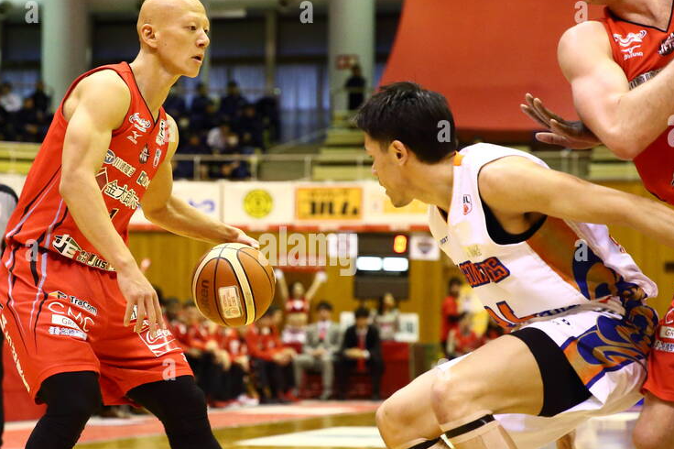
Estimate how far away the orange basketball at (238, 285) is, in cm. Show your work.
Edges: (191, 285), (276, 285)
Physical span: about 29.0 cm
Apparent span = 276 - 191 = 85 px
Focal length: about 1260 px
Distance from the camera = focal length * physical span / apparent span = 1260 * 29.0 / 85 = 429.9 cm
